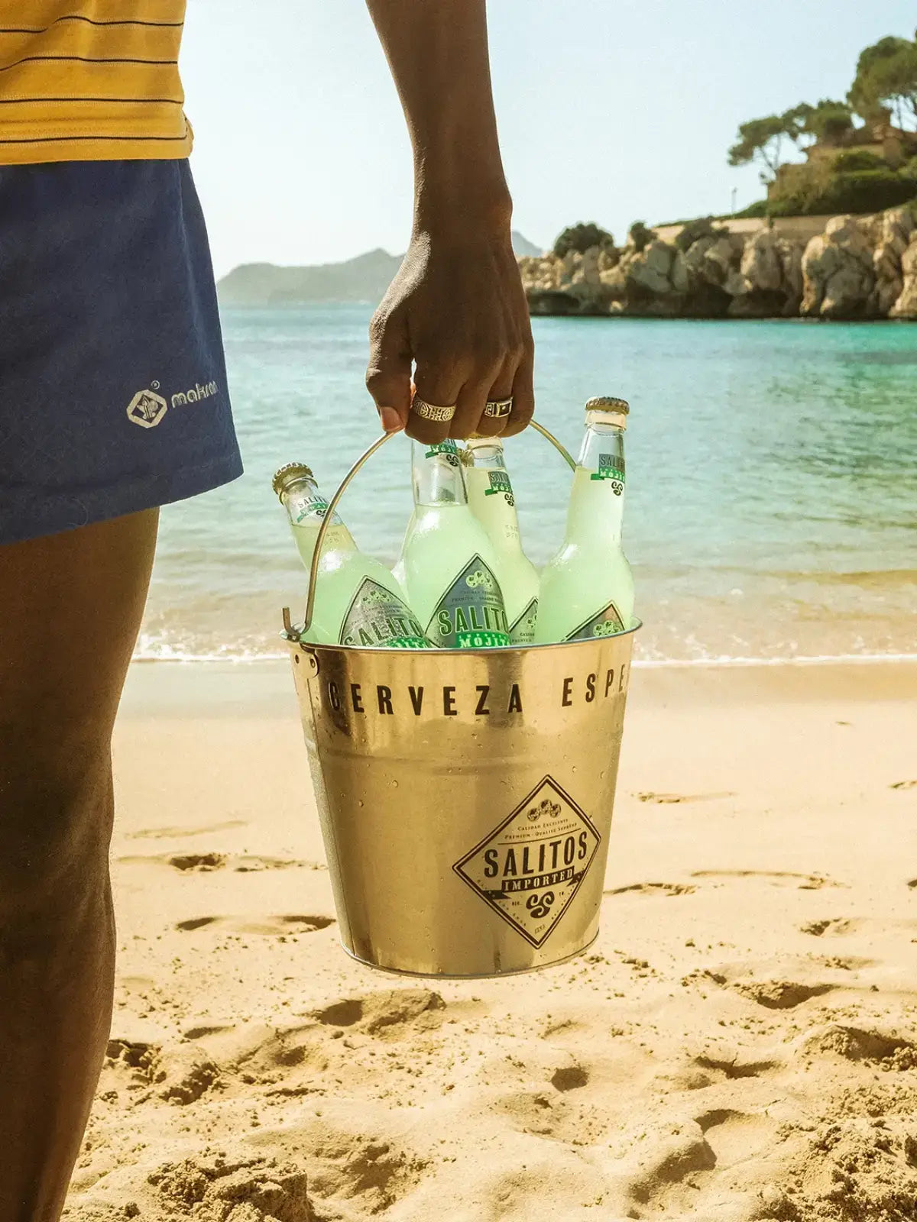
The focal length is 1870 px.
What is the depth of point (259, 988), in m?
1.594
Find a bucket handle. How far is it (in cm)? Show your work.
Pixel: (342, 492)
Opposite edges: (284, 609), (536, 421)
Apparent size = √((536 - 284)² + (609 - 421)²) = 314 px
Actual size ≈ 20.2 cm
Distance = focal length × actual size / apparent size = 1870 × 20.2 / 314 = 120.3 cm
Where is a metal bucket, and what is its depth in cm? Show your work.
Pixel: (464, 792)
Opposite edges: (382, 440), (499, 973)
Apparent size = √((499 - 382)² + (973 - 440)²) = 546 px
Actual size ≈ 35.0 cm
Distance = focal length × actual size / apparent size = 1870 × 35.0 / 546 = 119.9 cm
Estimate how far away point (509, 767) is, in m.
1.178
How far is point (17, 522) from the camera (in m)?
0.951
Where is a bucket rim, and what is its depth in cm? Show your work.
Pixel: (500, 649)
Opposite edges: (287, 647), (642, 625)
Apparent size = √((642 - 287)² + (647 - 625)²) = 356 px
Actual size ≈ 22.8 cm
Distance = focal length × actual size / apparent size = 1870 × 22.8 / 356 = 119.8 cm
